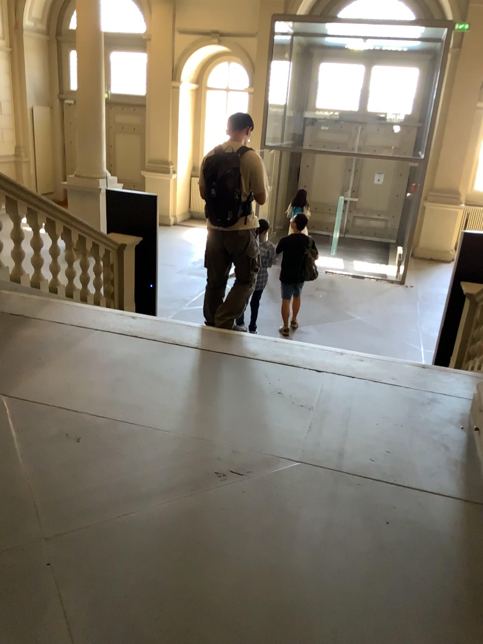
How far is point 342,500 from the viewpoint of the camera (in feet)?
7.46

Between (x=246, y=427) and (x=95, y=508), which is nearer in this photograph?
(x=95, y=508)

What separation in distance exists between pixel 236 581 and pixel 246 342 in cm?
207

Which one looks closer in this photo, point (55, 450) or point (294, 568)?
point (294, 568)

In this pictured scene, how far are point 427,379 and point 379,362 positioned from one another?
1.08 feet

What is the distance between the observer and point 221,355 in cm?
359

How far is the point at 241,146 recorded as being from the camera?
12.6 ft

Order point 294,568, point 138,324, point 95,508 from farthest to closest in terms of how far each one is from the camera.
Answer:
1. point 138,324
2. point 95,508
3. point 294,568

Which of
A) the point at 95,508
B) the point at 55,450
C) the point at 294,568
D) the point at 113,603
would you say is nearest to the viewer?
the point at 113,603

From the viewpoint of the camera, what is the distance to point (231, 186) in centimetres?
381

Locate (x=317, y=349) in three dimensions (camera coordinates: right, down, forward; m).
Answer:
(0.53, 0.24, 3.72)

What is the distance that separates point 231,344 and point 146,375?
73 centimetres

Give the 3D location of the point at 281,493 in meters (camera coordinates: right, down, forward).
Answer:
(0.18, 0.77, 2.30)

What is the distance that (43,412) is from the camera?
274 cm

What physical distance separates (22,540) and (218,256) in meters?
2.65

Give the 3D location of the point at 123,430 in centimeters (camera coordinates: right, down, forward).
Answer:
(-58, 57, 266)

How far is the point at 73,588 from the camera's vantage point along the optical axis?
1.76m

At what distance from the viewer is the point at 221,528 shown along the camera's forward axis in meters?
2.07

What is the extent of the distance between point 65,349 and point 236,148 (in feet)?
6.01

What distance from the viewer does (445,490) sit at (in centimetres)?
237

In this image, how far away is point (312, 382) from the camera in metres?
3.30

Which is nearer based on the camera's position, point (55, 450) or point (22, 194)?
point (55, 450)

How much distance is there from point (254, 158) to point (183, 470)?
242 cm
